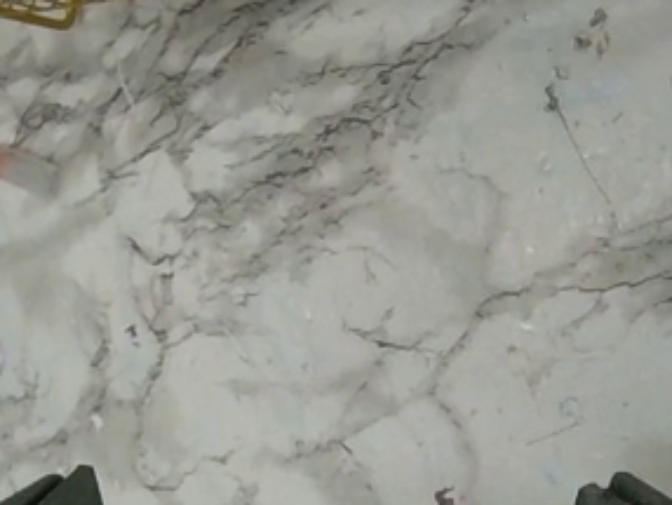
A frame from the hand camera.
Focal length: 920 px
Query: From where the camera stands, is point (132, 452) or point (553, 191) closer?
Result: point (553, 191)
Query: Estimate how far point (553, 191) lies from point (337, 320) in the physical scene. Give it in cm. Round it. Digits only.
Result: 9
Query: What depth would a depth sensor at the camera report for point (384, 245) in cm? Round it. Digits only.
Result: 29
